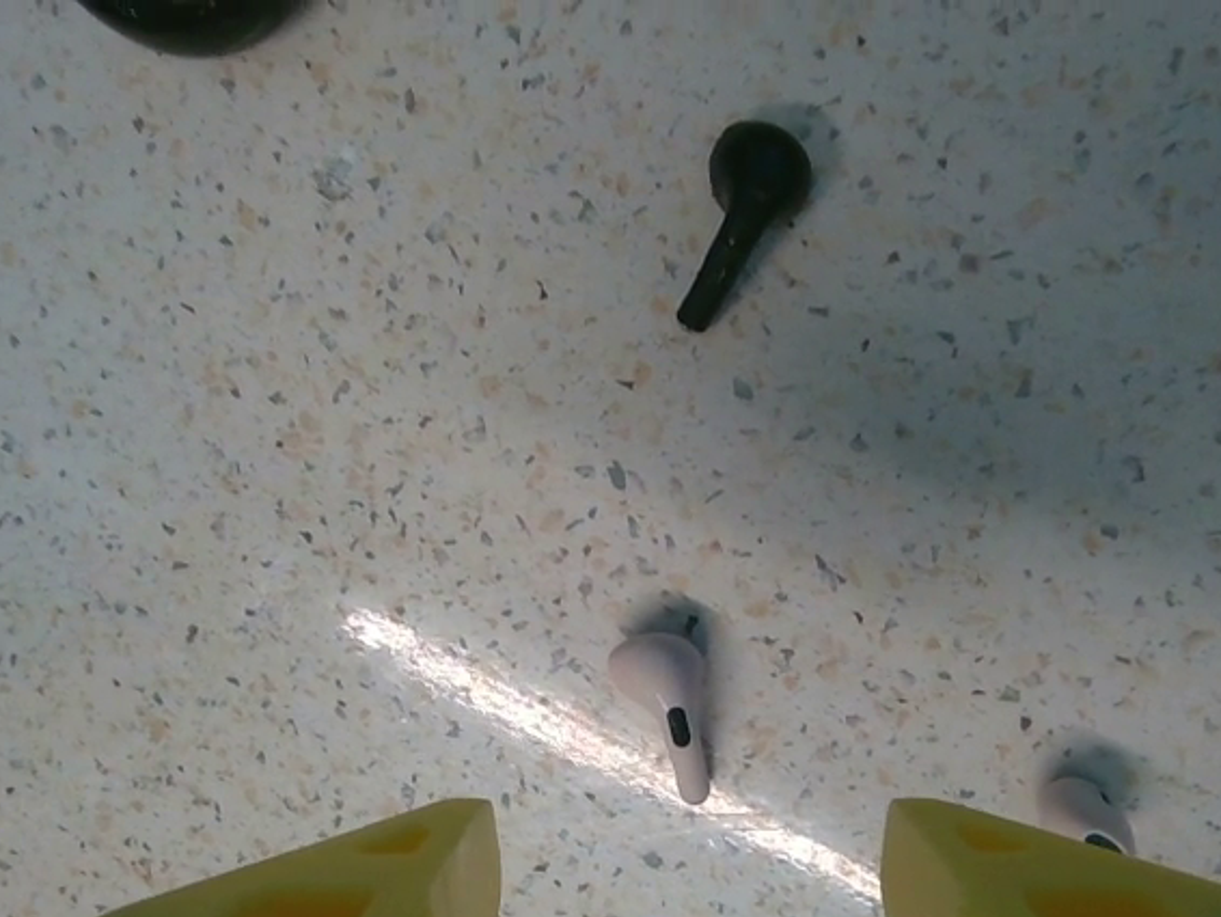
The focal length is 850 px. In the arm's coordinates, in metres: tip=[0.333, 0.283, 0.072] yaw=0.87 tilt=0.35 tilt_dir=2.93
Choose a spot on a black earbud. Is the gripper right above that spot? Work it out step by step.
Black earbud: at (762, 167)
Going straight down, the gripper lands at: (743, 670)
Error right in the image ≈ 0.005 m
Error up in the image ≈ 0.083 m
Image right, in the arm's axes = (cos(yaw), sin(yaw)) = (cos(0.87), sin(0.87)) = (0.645, 0.764)
Image up, in the arm's axes = (-sin(yaw), cos(yaw)) = (-0.764, 0.645)
Move = error right · image right + error up · image up = 0.005 · (0.645, 0.764) + 0.083 · (-0.764, 0.645) = (-0.060, 0.057) m
New position = tip + move = (0.333, 0.283) + (-0.060, 0.057) = (0.273, 0.340) m
Distance to move = √((-0.060)² + 0.057²) = 0.083 m
Lined up (within 0.02 m)? 0.083 ≥ 0.02, so no
